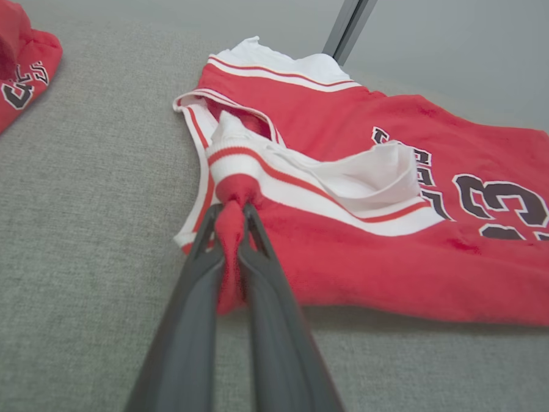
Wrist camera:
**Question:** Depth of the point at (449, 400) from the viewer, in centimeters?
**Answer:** Approx. 15.2 cm.

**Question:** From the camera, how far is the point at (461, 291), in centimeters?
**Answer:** Approx. 16.1 cm.

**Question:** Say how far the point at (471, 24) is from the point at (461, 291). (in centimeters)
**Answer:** Approx. 76.4 cm.

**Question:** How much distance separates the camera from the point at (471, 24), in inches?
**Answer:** Approx. 26.8 in.

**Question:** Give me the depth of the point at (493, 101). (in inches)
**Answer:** Approx. 32.2 in.

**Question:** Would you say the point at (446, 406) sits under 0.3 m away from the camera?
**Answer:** Yes.

